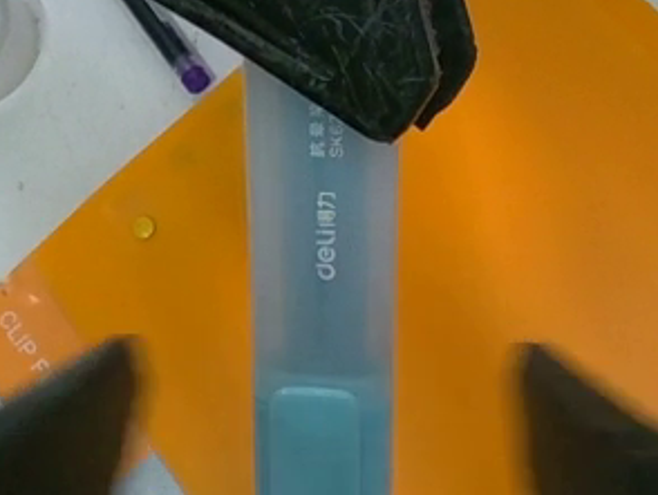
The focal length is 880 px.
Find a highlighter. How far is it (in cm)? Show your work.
Position in the image: (318, 388)
Edges: (253, 337), (394, 335)
Span in the image = sqrt((394 - 253)^2 + (337 - 335)^2) = 141 px
Actual span ≈ 2.2 cm
Distance from the camera = focal length * actual span / span in the image = 880 * 2.2 / 141 = 13.7 cm
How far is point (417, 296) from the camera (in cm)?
27.6
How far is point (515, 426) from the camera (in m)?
0.26
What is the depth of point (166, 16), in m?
0.33
